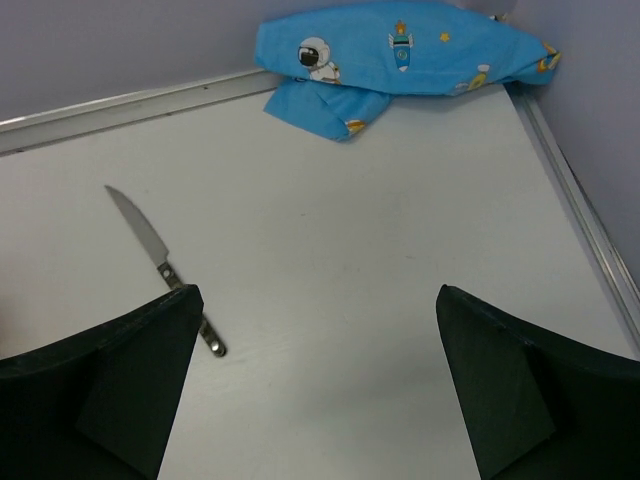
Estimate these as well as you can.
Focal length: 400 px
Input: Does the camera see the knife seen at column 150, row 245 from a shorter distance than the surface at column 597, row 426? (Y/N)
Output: N.
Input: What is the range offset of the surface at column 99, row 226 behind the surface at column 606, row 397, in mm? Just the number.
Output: 360
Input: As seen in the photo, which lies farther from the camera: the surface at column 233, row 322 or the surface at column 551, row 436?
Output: surface at column 233, row 322
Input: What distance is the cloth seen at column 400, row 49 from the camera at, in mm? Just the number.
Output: 430
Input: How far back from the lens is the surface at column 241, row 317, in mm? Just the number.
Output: 389
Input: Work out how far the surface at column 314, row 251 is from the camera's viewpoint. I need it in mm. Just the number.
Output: 408
